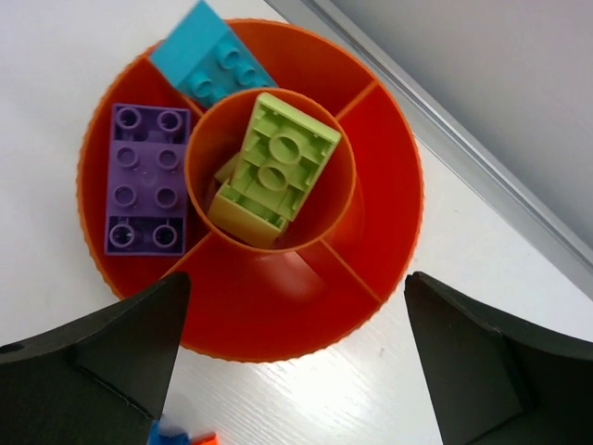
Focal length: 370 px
Input: If you number the objects in this photo along a horizontal line so that the lime green brick @ (287, 148) gets a smaller number than the purple brick @ (146, 192), do you start counting from the left or right? Format: JSON
Output: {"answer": "right"}
Input: After turning the image a quarter turn counterclockwise, would the purple brick @ (146, 192) sit above or below the lime green brick @ (287, 148)? Format: JSON
Output: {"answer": "below"}
